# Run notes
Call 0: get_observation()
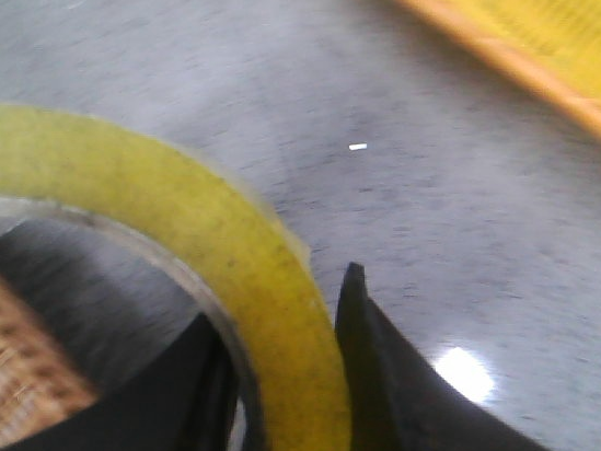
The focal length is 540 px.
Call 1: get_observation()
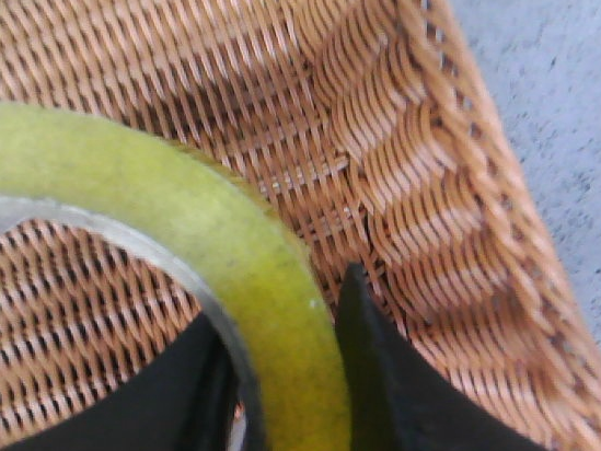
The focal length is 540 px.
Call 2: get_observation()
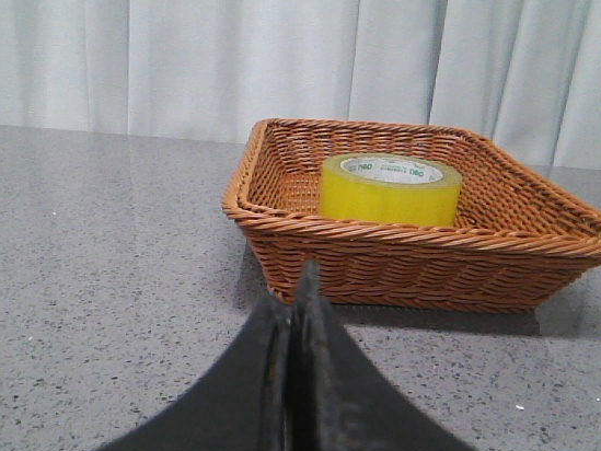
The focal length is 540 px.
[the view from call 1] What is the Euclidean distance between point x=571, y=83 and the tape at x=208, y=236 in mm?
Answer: 196 millimeters.
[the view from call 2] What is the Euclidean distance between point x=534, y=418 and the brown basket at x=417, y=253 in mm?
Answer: 99 millimeters.
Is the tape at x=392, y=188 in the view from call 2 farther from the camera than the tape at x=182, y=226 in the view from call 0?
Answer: Yes.
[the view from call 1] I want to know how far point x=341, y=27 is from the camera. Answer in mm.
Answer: 190 millimeters.
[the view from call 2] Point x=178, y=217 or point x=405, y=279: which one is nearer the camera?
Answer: Point x=405, y=279.
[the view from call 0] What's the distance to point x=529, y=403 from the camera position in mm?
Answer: 251 millimeters.
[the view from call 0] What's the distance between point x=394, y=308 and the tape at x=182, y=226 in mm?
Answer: 191 millimeters.
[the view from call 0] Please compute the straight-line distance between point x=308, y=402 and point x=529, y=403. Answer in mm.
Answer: 195 millimeters.
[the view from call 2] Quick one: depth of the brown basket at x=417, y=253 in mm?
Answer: 305 millimeters.
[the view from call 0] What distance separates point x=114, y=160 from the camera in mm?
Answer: 85 millimeters.
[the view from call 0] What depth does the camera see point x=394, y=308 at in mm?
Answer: 263 millimeters.
